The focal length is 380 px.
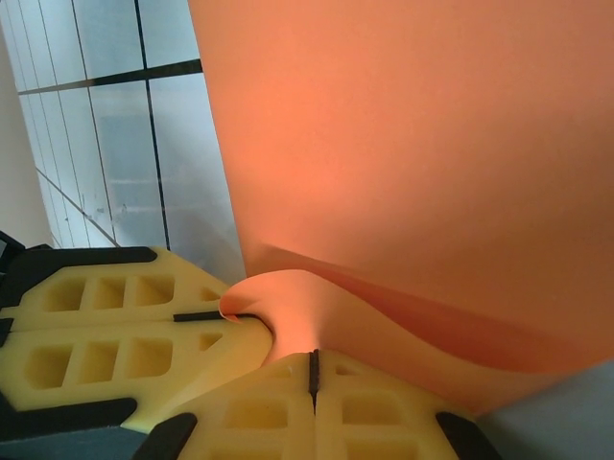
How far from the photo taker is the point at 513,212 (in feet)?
0.172

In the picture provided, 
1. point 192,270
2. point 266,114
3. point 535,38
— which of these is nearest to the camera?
point 535,38

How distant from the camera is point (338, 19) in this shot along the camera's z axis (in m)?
0.067

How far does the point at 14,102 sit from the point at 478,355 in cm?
67.1

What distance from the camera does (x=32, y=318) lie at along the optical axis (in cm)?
9.3

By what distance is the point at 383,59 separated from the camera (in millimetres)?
62

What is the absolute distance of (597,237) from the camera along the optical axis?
4.6 centimetres

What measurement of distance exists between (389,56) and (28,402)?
9.7 cm

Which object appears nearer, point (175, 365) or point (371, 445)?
point (371, 445)

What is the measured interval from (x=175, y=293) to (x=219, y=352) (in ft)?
0.076

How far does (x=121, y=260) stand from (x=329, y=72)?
8.0cm

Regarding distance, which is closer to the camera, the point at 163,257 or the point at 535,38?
the point at 535,38

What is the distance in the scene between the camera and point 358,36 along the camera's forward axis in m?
0.064

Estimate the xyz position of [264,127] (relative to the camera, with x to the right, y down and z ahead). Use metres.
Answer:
(-0.010, -0.026, 0.091)

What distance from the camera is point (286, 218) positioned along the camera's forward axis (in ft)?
0.306

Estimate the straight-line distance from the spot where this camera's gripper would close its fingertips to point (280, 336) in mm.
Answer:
13

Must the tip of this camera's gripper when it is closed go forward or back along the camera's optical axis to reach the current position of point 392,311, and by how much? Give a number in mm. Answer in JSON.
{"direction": "back", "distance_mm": 19}

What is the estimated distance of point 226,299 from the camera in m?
0.095

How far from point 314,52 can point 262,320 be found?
0.065 m

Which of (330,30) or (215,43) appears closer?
(330,30)

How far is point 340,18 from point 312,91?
0.014m

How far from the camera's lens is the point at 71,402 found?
78mm

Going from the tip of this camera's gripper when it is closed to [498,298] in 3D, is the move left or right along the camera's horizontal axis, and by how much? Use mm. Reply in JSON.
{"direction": "right", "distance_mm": 27}

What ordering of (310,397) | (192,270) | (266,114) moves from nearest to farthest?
1. (310,397)
2. (266,114)
3. (192,270)

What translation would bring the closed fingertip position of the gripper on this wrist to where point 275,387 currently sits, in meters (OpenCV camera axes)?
(-0.008, -0.005, -0.021)

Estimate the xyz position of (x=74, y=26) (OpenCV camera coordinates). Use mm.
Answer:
(-131, -117, 212)

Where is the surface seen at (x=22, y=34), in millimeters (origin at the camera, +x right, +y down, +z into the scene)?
(-274, -193, 363)
